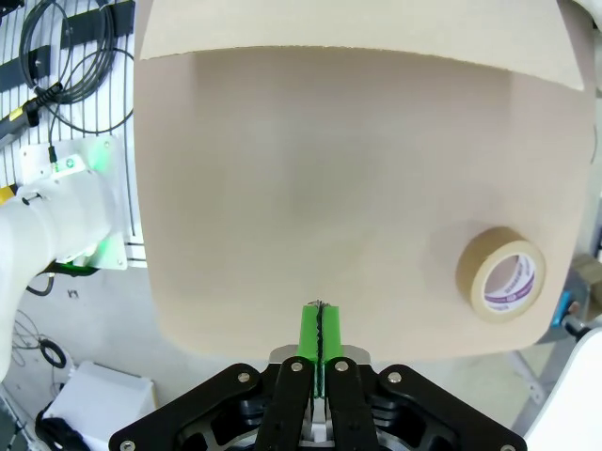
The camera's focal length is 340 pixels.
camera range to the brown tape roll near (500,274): 0.402 metres
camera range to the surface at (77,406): 1.275 metres
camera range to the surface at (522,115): 0.335 metres
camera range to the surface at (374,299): 0.418 metres
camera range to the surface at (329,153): 0.361 metres
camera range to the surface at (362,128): 0.351 metres
